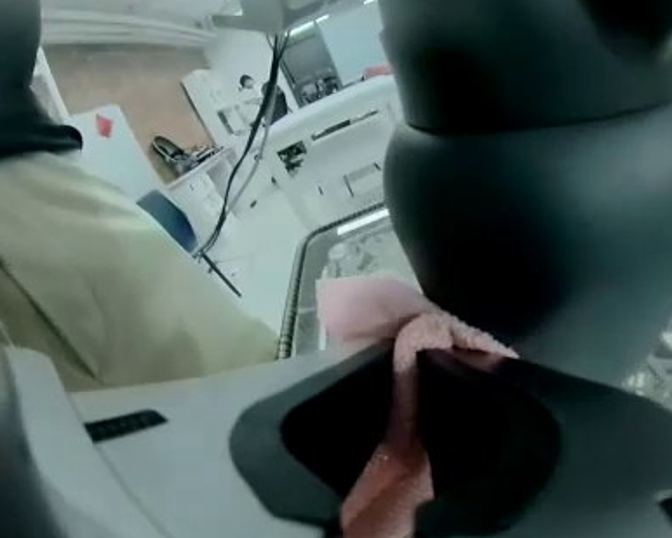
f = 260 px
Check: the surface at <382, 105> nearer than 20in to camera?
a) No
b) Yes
a)
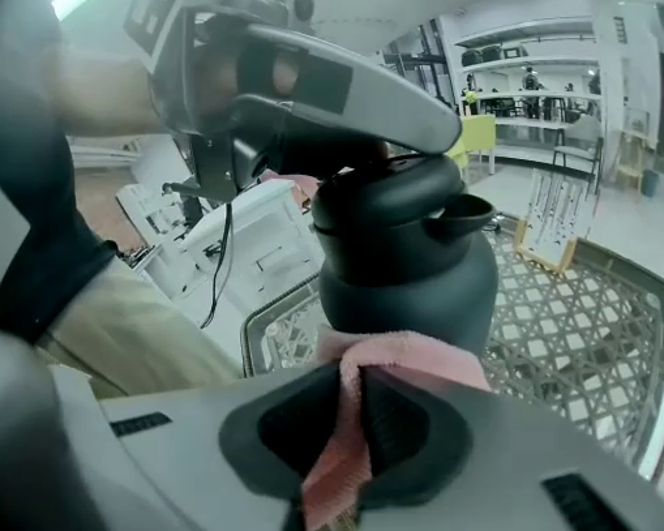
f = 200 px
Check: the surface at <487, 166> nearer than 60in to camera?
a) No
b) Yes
a)
